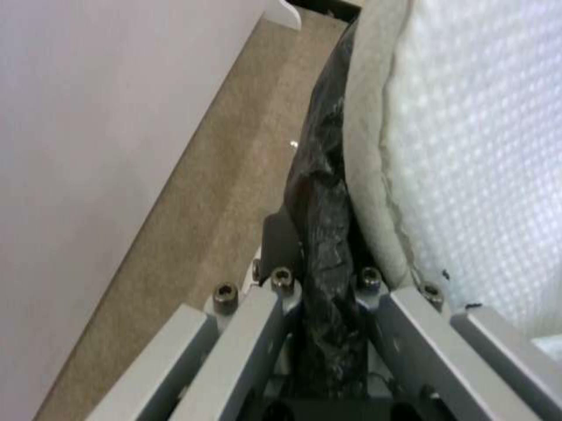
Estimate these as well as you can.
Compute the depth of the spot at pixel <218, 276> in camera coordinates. 0.565 m
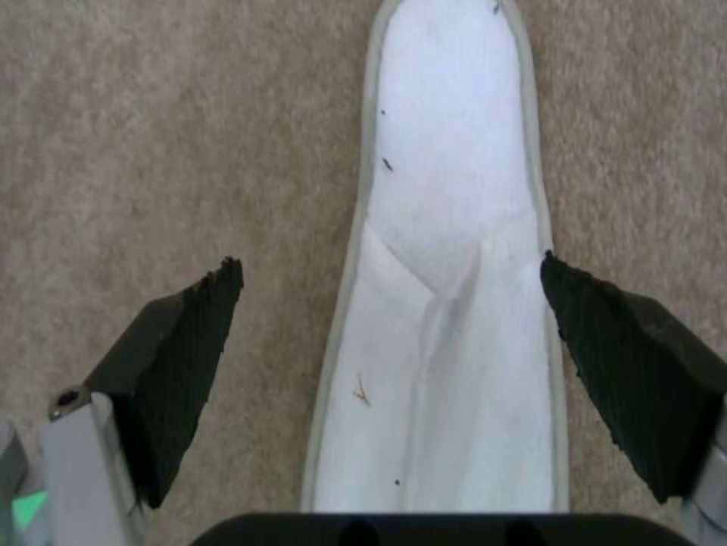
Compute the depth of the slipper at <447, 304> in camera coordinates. 0.153 m
